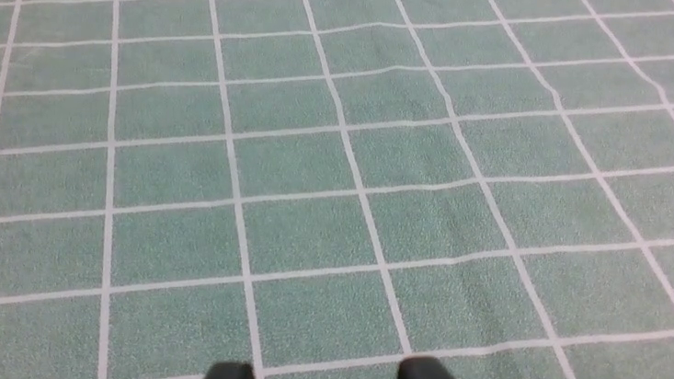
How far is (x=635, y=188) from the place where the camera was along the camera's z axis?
336 mm

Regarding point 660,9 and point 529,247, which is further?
point 660,9

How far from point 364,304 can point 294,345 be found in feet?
0.097

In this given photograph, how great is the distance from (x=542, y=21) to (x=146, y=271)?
9.73 inches

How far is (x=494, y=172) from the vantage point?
1.108 feet

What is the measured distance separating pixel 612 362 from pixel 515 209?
7.3cm

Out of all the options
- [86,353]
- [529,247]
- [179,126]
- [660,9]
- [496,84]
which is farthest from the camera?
[660,9]

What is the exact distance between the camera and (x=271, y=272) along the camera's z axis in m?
0.291

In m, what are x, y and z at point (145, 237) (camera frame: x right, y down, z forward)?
(-0.070, 0.018, 0.300)

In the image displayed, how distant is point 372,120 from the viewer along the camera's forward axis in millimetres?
359

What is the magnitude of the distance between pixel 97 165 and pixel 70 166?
0.011 m

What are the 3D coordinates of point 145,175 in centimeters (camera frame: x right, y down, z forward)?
(-7.5, -0.6, 32.5)

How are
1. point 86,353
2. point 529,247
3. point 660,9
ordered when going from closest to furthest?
point 86,353, point 529,247, point 660,9

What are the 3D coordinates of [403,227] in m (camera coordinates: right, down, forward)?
(0.025, 0.014, 0.312)

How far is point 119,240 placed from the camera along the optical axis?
298 mm

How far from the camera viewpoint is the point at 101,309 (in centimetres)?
27.4

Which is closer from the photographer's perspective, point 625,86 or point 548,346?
point 548,346

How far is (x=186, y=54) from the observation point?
0.390 m

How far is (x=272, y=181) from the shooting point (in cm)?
32.7

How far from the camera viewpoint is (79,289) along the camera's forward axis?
0.918 feet

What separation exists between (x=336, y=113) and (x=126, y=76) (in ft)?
0.320

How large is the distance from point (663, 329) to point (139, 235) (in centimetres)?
18.3
